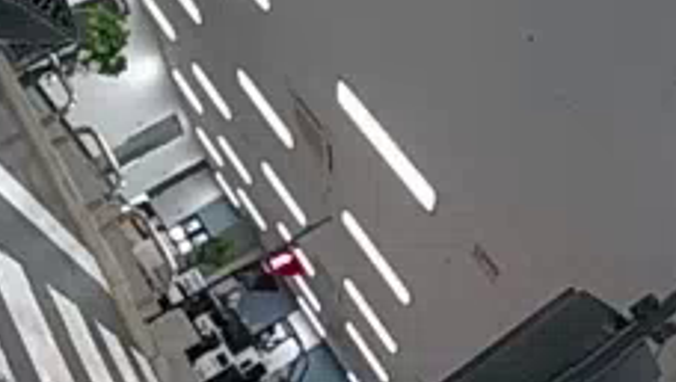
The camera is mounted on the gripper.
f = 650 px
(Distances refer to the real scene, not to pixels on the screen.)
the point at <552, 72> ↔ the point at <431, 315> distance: 12.2 ft
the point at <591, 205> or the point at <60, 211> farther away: the point at <60, 211>
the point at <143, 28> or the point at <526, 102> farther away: the point at <143, 28>
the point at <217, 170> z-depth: 27.7 ft
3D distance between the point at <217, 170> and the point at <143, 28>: 6.6 ft
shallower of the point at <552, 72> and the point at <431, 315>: the point at <552, 72>
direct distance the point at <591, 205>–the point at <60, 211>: 18.4 ft
